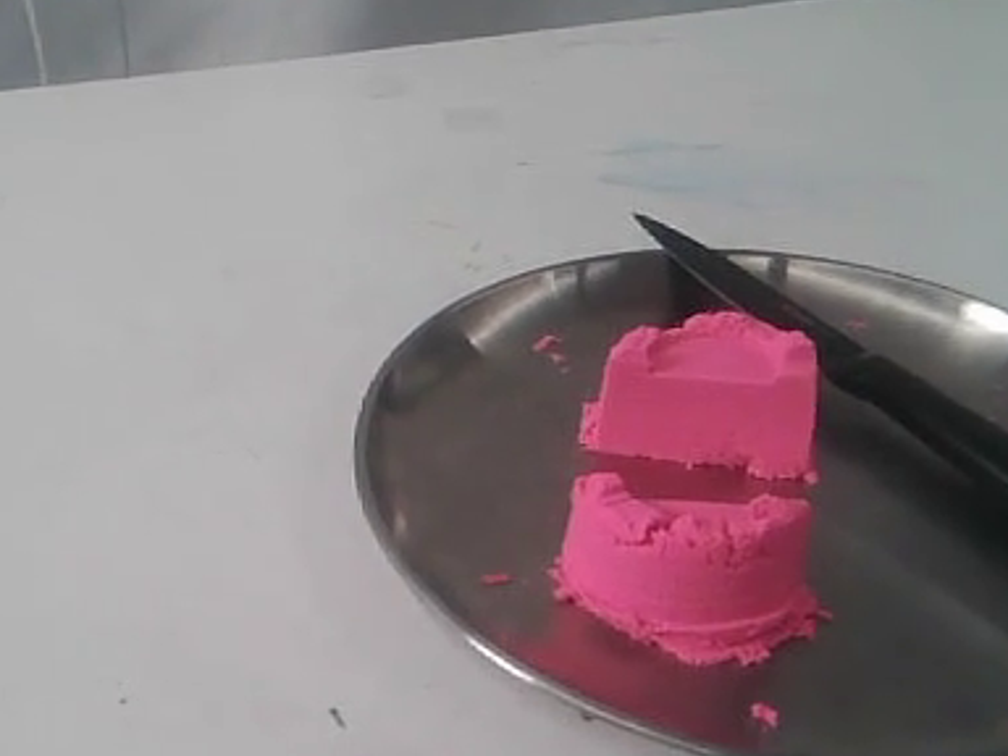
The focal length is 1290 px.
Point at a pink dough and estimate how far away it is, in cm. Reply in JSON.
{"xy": [704, 397], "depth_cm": 39.2}
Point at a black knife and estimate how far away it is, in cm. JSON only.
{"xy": [920, 426], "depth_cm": 41.0}
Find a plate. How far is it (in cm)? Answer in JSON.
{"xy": [452, 486], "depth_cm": 39.8}
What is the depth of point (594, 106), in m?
0.655
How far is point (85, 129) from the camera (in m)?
0.642
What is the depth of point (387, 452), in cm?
40.2
